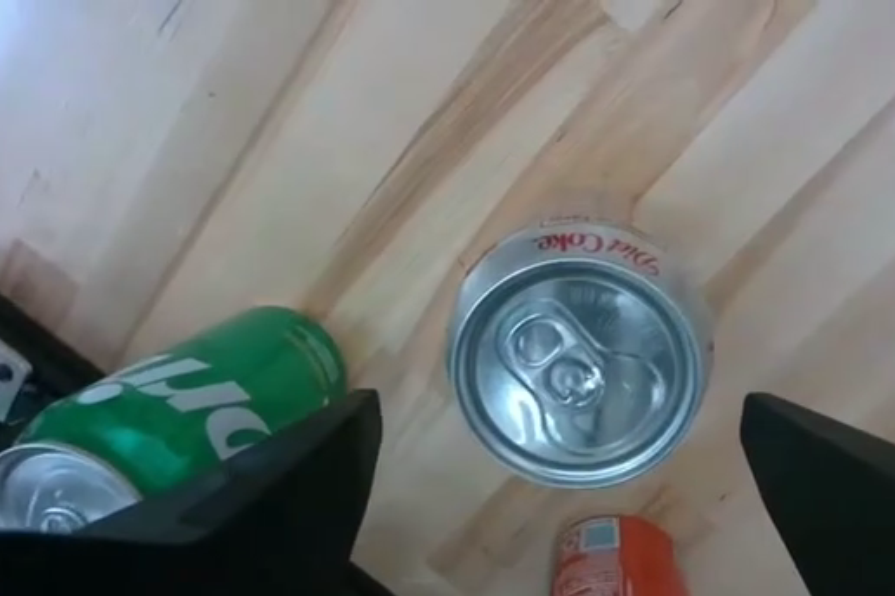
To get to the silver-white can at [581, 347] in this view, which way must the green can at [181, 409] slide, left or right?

right

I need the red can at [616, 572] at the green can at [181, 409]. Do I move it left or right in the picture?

left

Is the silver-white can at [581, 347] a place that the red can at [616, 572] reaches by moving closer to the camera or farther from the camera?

closer

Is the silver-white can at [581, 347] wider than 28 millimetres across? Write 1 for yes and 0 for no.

1

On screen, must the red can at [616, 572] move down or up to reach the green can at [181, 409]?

up

